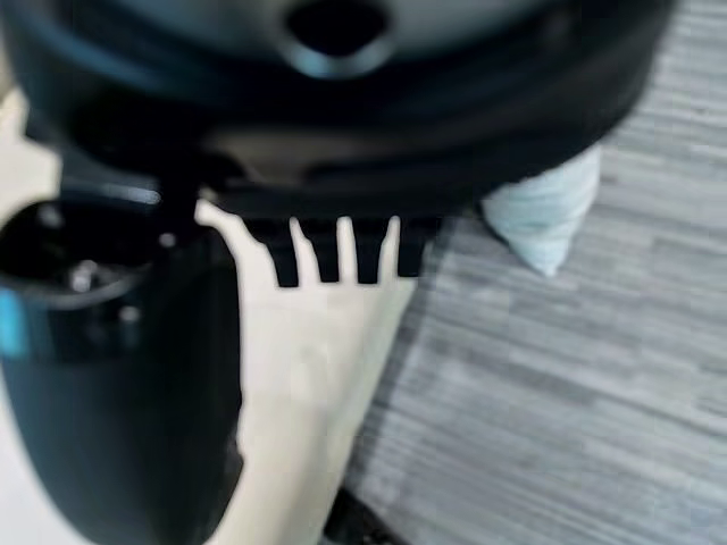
- Estimate how far from the lens the spot at <694, 154> is. Answer in centimetres. Answer in a sentence.
- The depth of the spot at <694, 154> is 70.7 cm.
- If I'm looking through this camera, how far away is the spot at <293, 342>? Answer in centimetres. Answer in a sentence.
- The spot at <293, 342> appears at a camera distance of 28.9 cm.
- Which has the larger depth value, the spot at <295, 479> or the spot at <243, 189>? Answer in a sentence.
- Comparing the spot at <295, 479> with the spot at <243, 189>, the object at greater depth is the spot at <295, 479>.
